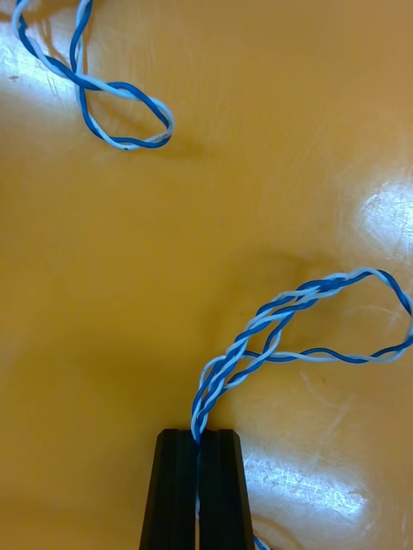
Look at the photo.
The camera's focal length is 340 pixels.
**What's the range from the camera to the spot at pixel (70, 210) in mm?**
84 mm

**How far apart, point to point, are the spot at pixel (351, 167) and the spot at pixel (295, 173) in mm?**
13 mm

**Check which of the spot at pixel (134, 533) and the spot at pixel (351, 167) is farther from the camera.**
the spot at pixel (134, 533)

**Checking: how far is the spot at pixel (70, 210) from the spot at pixel (225, 222) in mm?**
38 mm

**What's the 3D distance the spot at pixel (134, 533) to the spot at pixel (372, 372) in mm?**
93 mm

**How far off is the spot at pixel (372, 372) from whoever took this picture in mm?**
95 mm

**distance from camera to the spot at pixel (17, 151) in mm?**
80 mm

